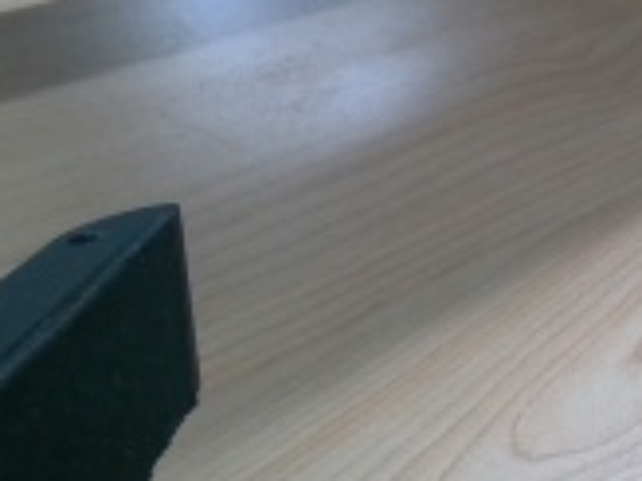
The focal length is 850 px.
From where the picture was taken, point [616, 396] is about 7.3 inches away.
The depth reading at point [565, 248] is 8.9 inches.
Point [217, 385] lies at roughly 7.8 inches from the camera.
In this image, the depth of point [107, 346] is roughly 3.4 inches.
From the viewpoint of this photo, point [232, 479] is 7.0 inches away.
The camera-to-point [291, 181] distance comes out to 10.2 inches.
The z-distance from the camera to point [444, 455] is 7.0 inches.
